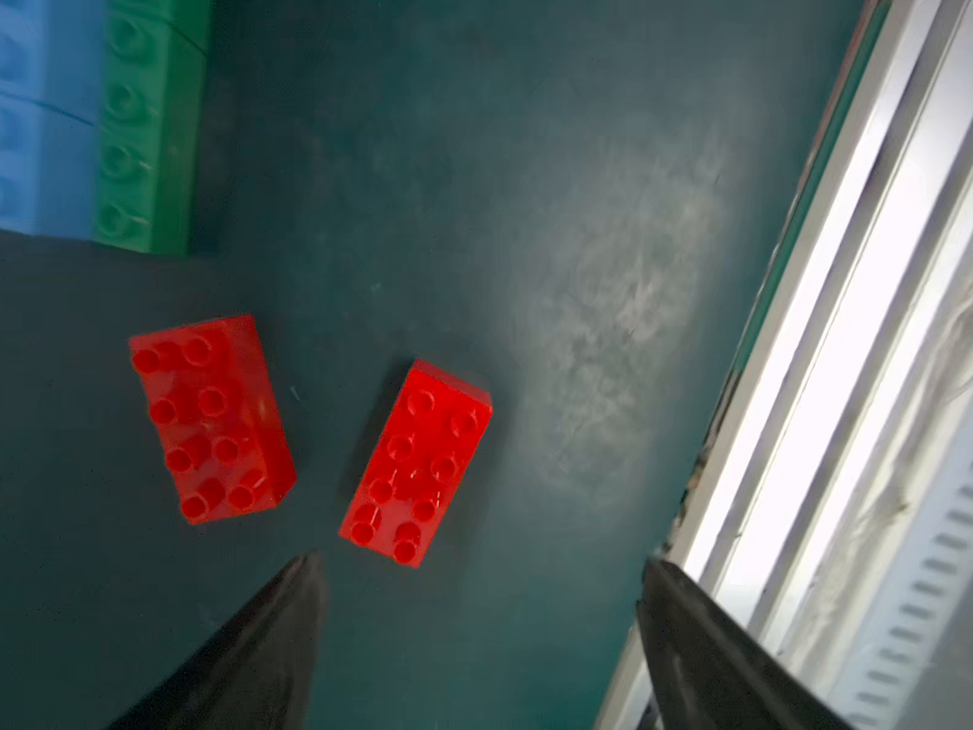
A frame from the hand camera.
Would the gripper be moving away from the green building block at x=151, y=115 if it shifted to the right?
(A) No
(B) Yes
B
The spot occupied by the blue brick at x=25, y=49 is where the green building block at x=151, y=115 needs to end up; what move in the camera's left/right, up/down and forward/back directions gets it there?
left by 1.3 centimeters, up by 0.3 centimeters and back by 2.0 centimeters
